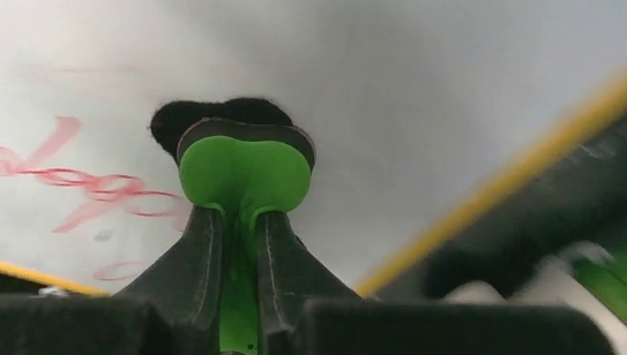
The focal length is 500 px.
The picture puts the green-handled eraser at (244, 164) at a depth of 122 mm.
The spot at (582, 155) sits 211 mm from the camera.
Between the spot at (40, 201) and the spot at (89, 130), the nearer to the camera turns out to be the spot at (89, 130).
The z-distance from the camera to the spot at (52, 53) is 127 mm.
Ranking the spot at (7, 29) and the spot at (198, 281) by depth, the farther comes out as the spot at (7, 29).
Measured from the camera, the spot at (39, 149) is 146 mm away.
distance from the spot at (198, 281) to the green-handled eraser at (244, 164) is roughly 44 mm
